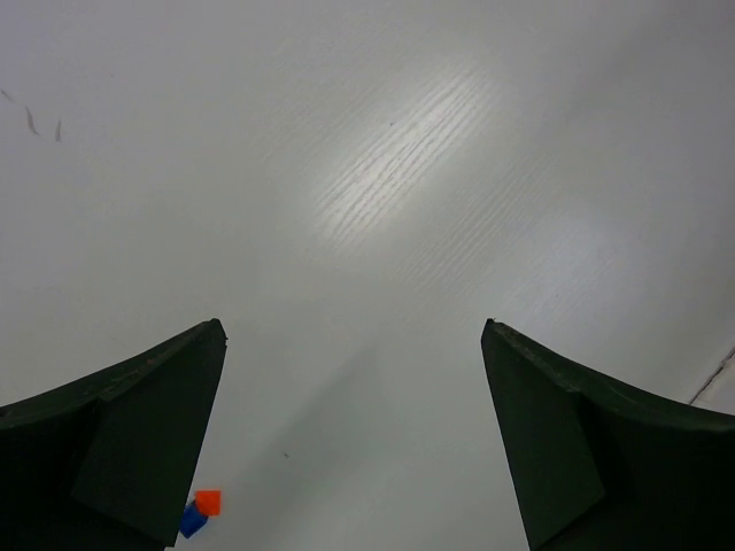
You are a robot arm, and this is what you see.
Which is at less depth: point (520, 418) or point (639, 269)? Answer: point (520, 418)
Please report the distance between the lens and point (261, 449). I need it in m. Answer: about 0.306 m
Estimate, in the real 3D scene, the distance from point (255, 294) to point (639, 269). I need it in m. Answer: about 0.288 m
